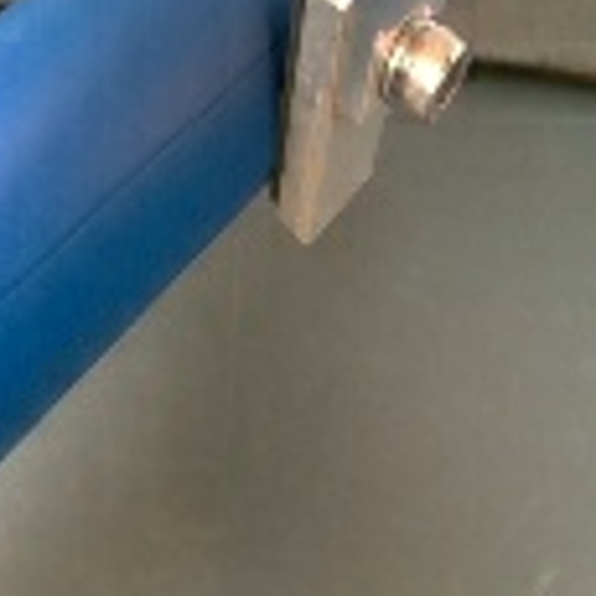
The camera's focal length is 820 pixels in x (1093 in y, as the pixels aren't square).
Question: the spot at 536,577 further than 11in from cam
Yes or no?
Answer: no

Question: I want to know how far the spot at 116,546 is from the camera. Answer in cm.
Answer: The camera is 19.0cm from the spot at 116,546.

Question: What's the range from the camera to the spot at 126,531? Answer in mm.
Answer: I'd say 192mm.

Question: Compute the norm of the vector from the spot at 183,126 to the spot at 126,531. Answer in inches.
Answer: Just about 3.7in.

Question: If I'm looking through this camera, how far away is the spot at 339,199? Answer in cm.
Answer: The spot at 339,199 sits about 14.7cm away.

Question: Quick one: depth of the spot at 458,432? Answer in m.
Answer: About 0.218m.

